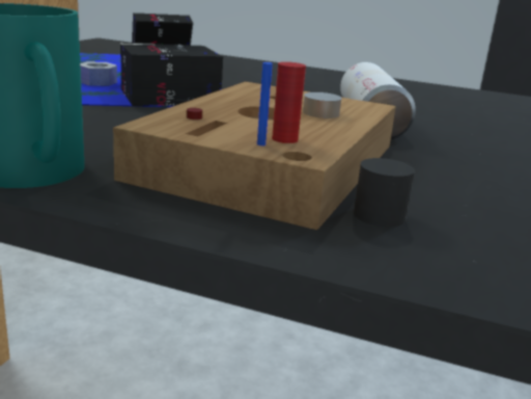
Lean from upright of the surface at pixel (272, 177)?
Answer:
0°
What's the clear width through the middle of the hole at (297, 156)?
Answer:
19 millimetres
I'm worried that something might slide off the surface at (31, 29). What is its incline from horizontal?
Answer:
90°
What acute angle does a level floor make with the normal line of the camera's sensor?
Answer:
22°
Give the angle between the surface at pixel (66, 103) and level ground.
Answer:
90°
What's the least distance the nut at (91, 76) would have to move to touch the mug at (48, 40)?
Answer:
236 millimetres
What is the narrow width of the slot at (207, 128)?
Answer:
10 millimetres
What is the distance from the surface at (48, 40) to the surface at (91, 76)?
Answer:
318 millimetres
